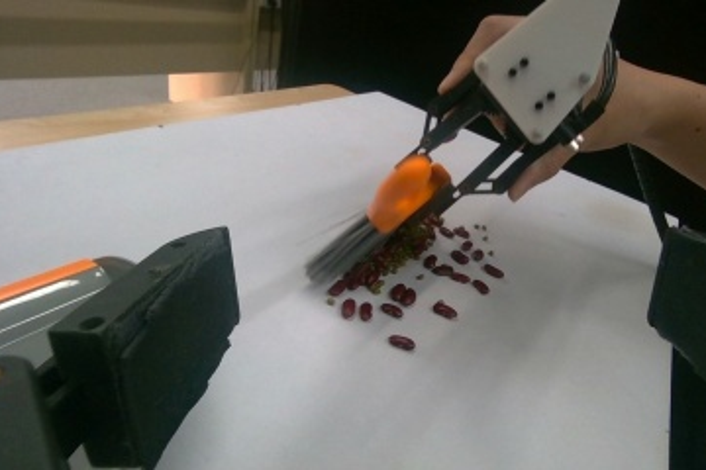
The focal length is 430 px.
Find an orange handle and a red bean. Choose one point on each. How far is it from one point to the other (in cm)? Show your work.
Orange handle: at (408, 188), depth ≈ 26.9 cm
Red bean: at (399, 341), depth ≈ 25.9 cm
Difference in the image plane ≈ 9.4 cm
Depth difference = 26.9 - 25.9 = 1.0 cm
Distance = √(difference in the image plane² + depth difference²) = √(9.4² + 1.0²) = 9.5 cm
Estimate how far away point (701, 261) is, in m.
0.078
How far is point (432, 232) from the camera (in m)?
0.382
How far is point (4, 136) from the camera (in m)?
0.367
